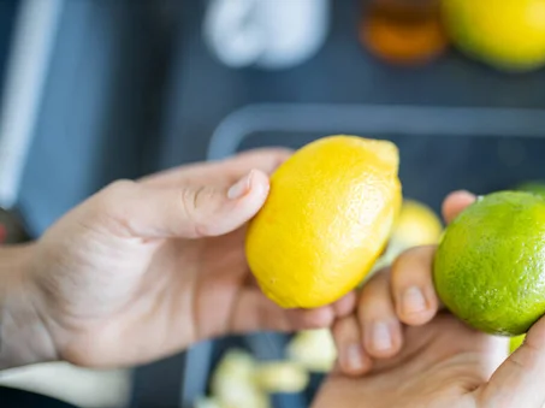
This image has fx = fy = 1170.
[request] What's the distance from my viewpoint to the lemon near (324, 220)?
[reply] Looks like 18.9 inches.
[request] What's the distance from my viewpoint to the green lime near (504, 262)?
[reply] Looks like 18.3 inches.
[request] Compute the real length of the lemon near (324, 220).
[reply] Probably 3.1 inches.
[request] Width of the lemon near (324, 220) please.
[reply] The lemon near (324, 220): about 2.1 inches.
